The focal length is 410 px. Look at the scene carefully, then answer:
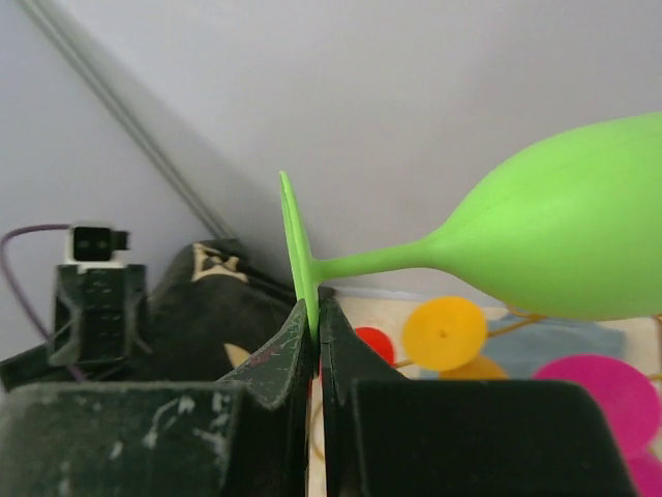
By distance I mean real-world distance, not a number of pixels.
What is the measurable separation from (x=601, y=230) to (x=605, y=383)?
0.187m

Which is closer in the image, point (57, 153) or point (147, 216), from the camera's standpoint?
point (57, 153)

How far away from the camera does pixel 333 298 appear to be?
97.4cm

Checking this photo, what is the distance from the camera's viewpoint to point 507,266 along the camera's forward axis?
138 millimetres

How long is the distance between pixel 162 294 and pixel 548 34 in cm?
74.8

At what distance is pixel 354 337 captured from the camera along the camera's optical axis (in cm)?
10.5

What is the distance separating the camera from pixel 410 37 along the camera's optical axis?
49.6cm

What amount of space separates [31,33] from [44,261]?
16.16 inches

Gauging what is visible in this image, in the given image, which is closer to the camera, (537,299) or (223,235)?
(537,299)

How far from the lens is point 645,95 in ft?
1.403

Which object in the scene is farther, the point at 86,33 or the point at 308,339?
the point at 86,33

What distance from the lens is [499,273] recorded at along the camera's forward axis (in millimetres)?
141

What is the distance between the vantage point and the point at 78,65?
2.520 ft

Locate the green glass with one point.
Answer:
[564, 238]

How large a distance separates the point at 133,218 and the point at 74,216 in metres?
0.114

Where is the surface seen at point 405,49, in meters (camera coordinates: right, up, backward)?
(0.095, 0.256, -0.509)

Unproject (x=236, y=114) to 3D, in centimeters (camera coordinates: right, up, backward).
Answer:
(-16.9, 24.6, -72.3)

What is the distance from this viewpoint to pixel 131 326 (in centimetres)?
40.6
